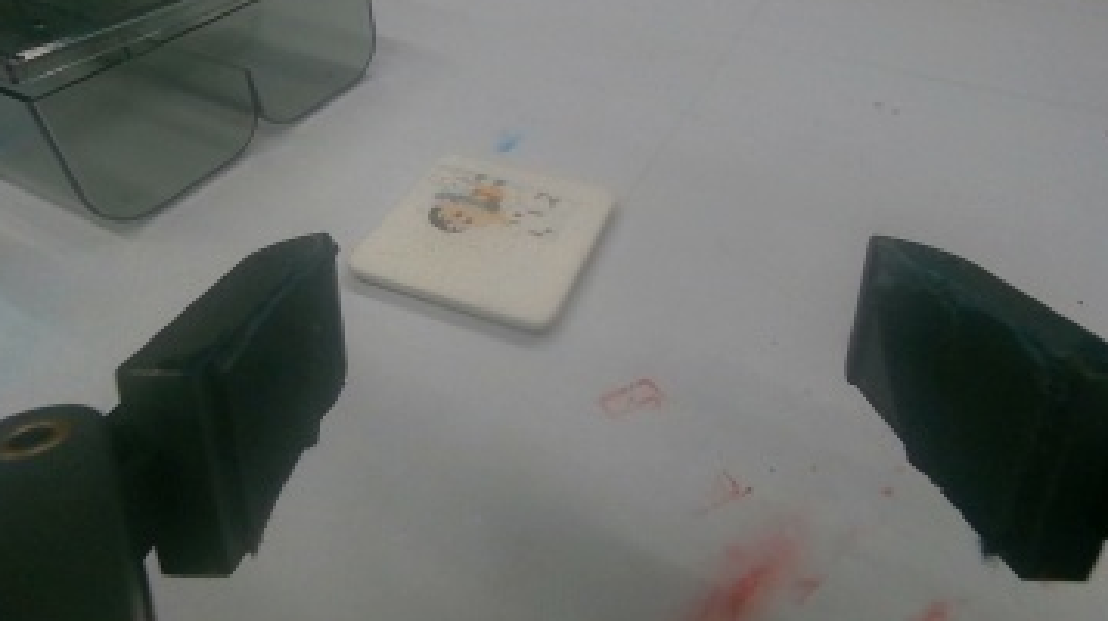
Quick check: width of the tile?
5.7 cm.
